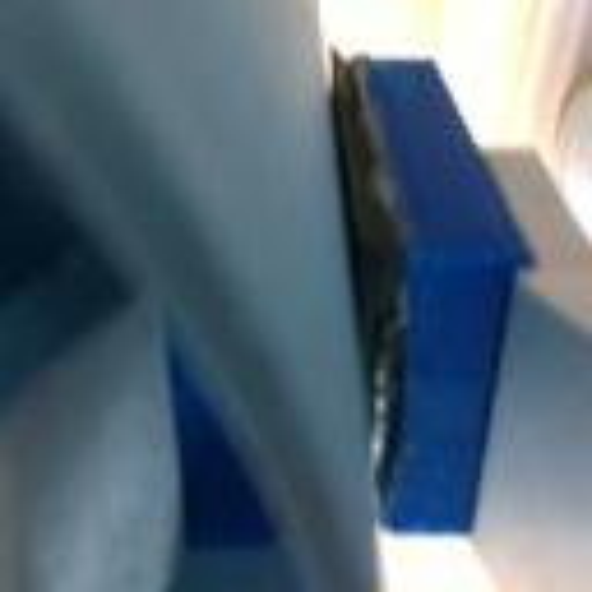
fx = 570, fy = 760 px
1. Distance between the surface at column 538, row 25 and the surface at column 437, row 30 please
(Unit: inches) Just the number.
3.9
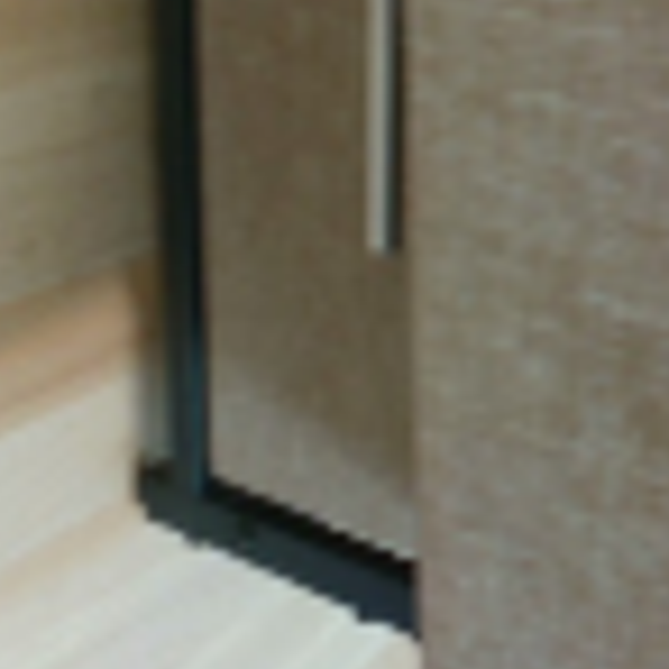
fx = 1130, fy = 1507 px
2. Distance between the thin silver bar handle at pixel column 380, row 4 and the surface at column 22, row 380 please
(Unit: inches) Just the number.
6.3
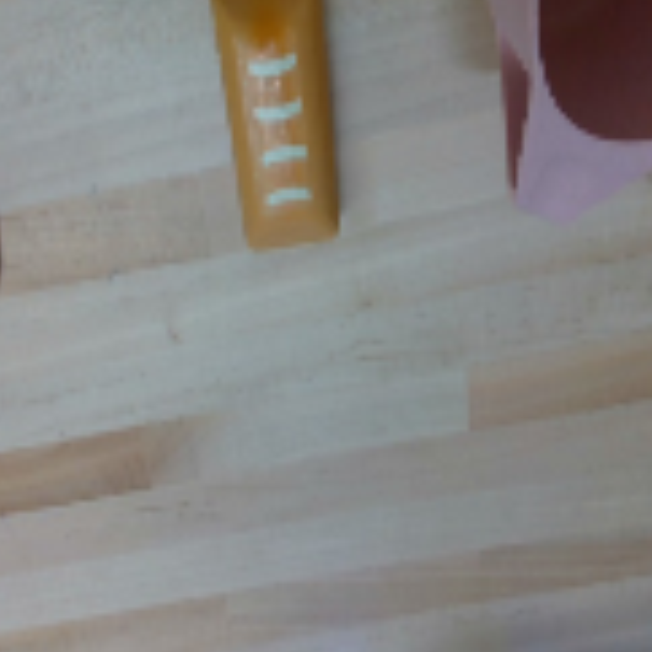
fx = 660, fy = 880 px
3. Distance between the surface at column 24, row 185 and the pink cup at pixel column 595, row 99 please
(Unit: inches) Just the number.
10.3
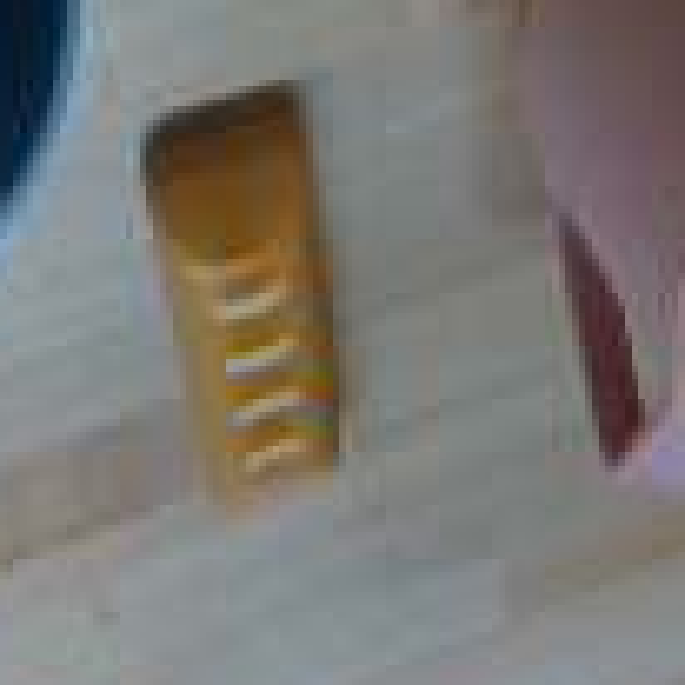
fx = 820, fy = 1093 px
4. Distance between the pink cup at pixel column 655, row 222 and the small orange block at pixel column 242, row 295 please
(Unit: inches) Just the number.
4.3
